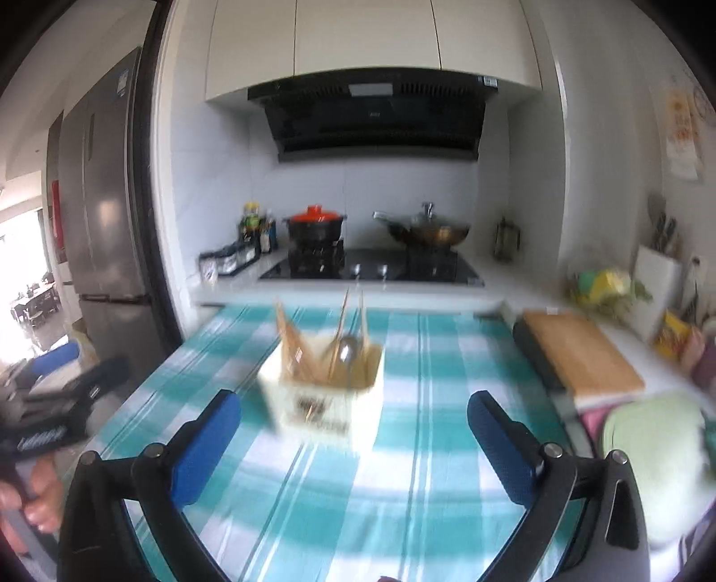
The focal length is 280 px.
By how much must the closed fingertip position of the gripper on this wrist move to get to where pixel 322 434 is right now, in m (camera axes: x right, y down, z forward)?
(-0.045, 0.143, 0.238)

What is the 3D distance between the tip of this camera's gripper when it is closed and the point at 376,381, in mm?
221

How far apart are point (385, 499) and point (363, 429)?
10.6 cm

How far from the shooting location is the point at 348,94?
2.621ft

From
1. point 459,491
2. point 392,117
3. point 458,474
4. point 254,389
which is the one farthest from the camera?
point 392,117

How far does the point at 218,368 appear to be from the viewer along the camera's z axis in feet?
1.842

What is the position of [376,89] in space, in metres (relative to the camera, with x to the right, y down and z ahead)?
(0.084, -0.791, 0.757)

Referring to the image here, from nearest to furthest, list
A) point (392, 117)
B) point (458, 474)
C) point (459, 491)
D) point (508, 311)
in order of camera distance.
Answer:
point (459, 491)
point (458, 474)
point (508, 311)
point (392, 117)

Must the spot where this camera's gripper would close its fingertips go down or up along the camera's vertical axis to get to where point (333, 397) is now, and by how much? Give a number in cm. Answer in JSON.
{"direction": "down", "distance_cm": 7.2}

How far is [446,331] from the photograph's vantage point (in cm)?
67.7

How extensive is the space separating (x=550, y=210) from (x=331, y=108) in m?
0.901

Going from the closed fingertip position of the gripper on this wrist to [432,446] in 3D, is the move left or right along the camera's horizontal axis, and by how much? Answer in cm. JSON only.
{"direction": "right", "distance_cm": 12.2}

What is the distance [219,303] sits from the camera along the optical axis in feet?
2.831

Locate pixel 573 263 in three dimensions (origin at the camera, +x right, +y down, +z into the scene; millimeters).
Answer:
(706, -147, 663)

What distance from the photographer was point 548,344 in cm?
45.9

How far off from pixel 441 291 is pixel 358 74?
772 mm

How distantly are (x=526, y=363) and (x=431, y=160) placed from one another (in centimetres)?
96.5

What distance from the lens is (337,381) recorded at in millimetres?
421

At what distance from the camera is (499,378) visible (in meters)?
0.496

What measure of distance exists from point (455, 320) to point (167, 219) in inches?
36.90

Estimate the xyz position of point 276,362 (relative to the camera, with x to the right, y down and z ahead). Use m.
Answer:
(-0.115, 0.080, 0.396)

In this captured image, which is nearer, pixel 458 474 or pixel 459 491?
pixel 459 491

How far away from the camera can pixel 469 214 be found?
3.751 feet

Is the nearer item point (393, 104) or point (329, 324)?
point (329, 324)

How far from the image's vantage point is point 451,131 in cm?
88.6

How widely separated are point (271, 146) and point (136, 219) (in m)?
0.743

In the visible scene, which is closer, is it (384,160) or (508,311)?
(508,311)
